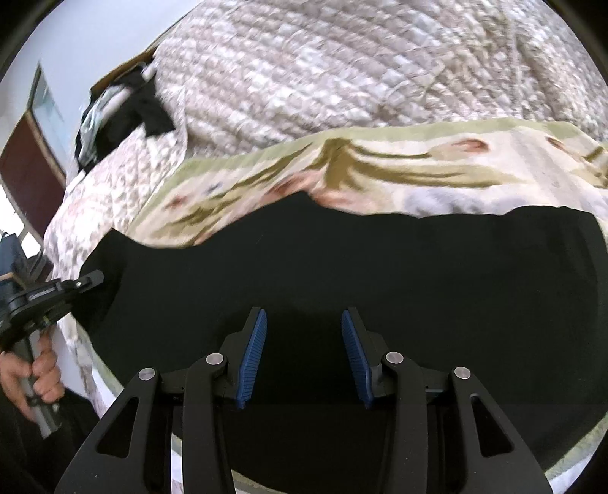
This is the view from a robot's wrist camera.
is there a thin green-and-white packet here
no
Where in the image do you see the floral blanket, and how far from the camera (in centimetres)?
(x=418, y=171), 20.6 centimeters
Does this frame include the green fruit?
no
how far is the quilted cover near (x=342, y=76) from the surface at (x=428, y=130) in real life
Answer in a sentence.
I get 16.6 centimeters.
